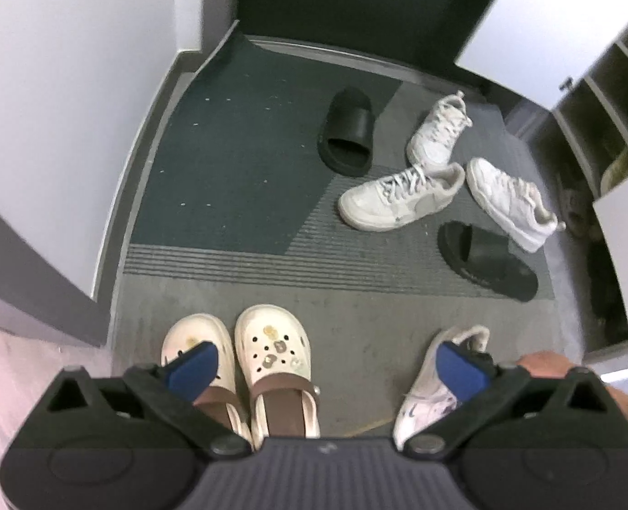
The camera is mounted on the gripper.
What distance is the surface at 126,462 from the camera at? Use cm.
4.9 centimetres
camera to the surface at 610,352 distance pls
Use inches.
22.8 inches
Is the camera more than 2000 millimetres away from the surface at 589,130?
No
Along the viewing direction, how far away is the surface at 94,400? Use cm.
6.6 centimetres
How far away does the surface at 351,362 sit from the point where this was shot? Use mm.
553 millimetres
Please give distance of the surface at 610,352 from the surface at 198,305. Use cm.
95.8 centimetres
